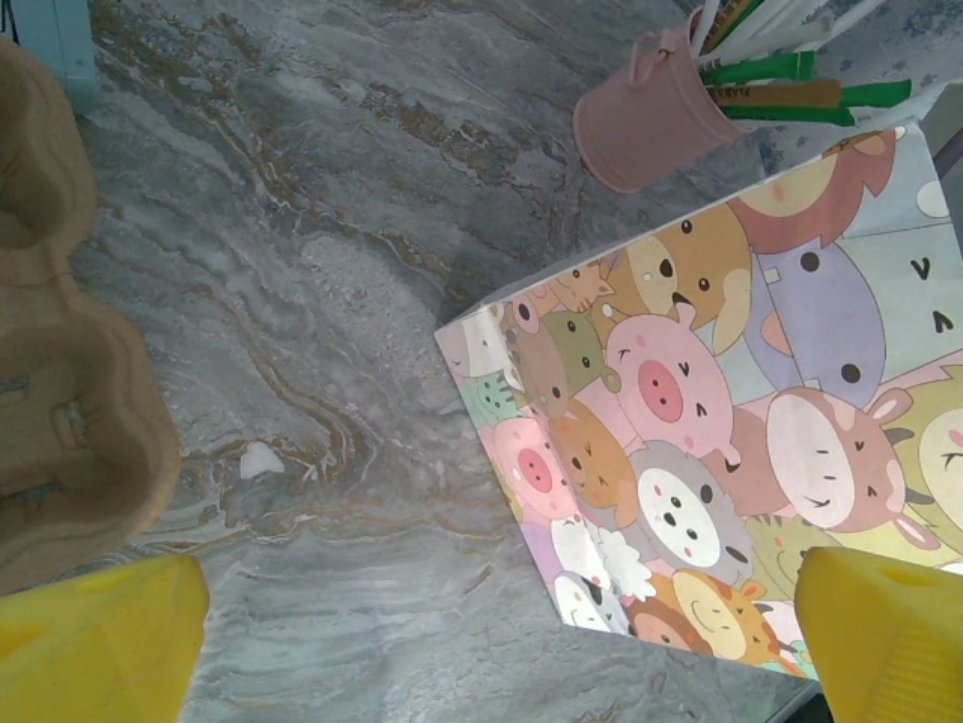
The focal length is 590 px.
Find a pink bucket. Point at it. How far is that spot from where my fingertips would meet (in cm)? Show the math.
Where the fingertips would meet: pixel (497, 584), depth ≈ 9.3 cm
Pink bucket: pixel (650, 119), depth ≈ 42.9 cm
Forward = object depth - fingertip depth = 42.9 - 9.3 = 33.6 cm
Right of the fingertips ≈ 11.7 cm
Down from the fingertips ≈ -21.2 cm
Straight-line distance = √(forward² + right² + down²) = √(33.6² + 11.7² + (-21.2)²) = 41.4 cm
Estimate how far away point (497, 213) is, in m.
0.419
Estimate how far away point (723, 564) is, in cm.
25.6
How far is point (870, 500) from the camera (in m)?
0.195
